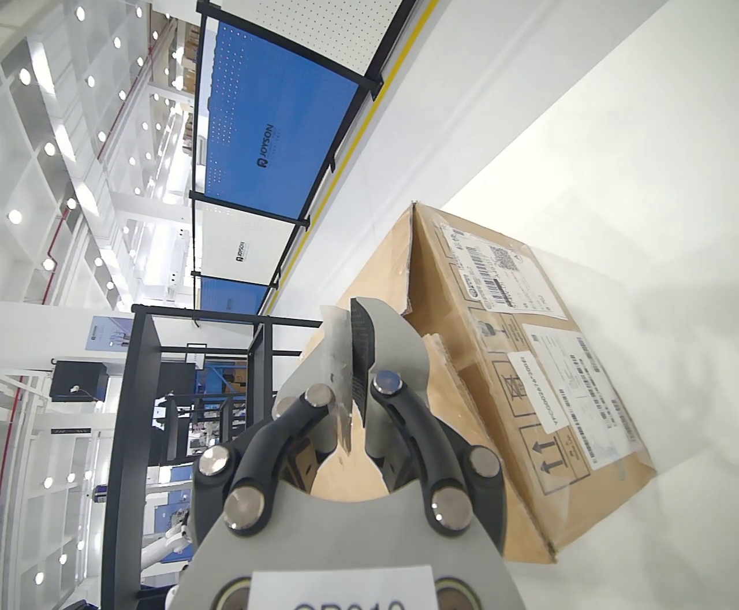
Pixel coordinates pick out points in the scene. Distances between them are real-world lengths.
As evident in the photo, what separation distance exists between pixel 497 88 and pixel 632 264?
48.79 inches

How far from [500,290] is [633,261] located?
0.12 metres

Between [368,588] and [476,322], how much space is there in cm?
14.9

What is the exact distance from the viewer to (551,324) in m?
0.22

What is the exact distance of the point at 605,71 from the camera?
234 millimetres

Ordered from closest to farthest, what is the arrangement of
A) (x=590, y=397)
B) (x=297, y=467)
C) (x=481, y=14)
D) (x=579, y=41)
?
(x=297, y=467), (x=590, y=397), (x=579, y=41), (x=481, y=14)

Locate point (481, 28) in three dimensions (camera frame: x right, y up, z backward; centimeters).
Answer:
(55.8, 125.0, -114.5)

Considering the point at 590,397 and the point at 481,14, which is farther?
the point at 481,14

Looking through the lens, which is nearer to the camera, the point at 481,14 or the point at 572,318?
the point at 572,318

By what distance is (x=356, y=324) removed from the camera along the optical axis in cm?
10.8

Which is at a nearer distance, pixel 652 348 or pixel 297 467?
pixel 297 467

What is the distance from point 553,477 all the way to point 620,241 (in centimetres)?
21.0

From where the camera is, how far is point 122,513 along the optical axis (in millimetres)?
579

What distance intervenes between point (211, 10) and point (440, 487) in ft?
7.63

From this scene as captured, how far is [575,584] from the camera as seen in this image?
0.23 m

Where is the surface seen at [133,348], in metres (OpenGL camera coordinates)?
(-0.571, -0.111, -0.694)

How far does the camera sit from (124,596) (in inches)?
21.19

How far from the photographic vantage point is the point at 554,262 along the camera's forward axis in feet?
0.89

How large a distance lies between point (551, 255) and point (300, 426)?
0.30 metres

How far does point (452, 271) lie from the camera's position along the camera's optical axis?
19.1 centimetres

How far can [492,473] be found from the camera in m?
0.07

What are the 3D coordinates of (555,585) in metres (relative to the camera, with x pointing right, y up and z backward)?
(0.187, -0.265, -0.238)

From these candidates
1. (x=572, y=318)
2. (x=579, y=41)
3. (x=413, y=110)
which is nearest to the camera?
(x=572, y=318)
